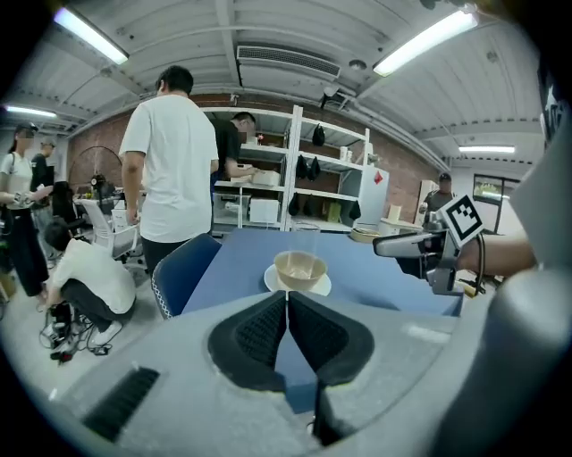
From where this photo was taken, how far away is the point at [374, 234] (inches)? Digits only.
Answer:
26.8
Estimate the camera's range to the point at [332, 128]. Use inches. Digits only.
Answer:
54.0
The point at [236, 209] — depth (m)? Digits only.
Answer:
1.395
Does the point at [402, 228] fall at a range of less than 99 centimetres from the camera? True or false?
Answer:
False.
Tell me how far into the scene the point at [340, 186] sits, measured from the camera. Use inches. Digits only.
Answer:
84.9
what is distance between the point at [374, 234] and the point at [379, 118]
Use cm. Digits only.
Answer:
236.2
